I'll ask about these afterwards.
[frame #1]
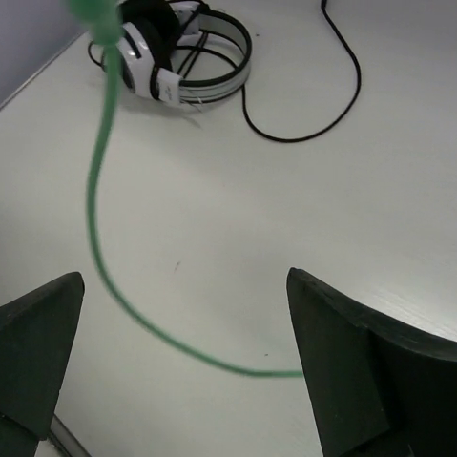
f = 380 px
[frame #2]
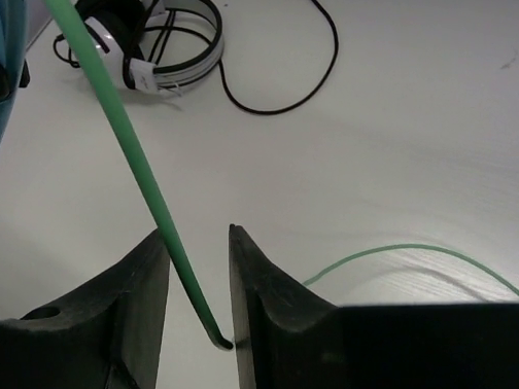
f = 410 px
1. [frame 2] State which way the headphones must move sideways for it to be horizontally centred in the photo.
right
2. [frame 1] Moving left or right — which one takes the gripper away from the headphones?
right
